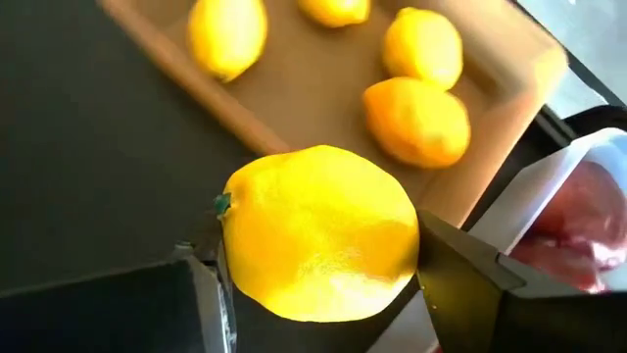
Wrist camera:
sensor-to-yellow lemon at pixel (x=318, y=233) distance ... 8 centimeters
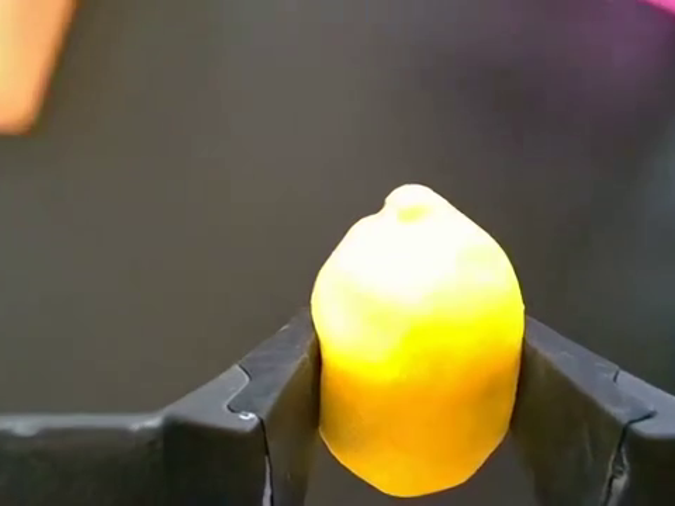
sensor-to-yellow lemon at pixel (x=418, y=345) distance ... 8 centimeters
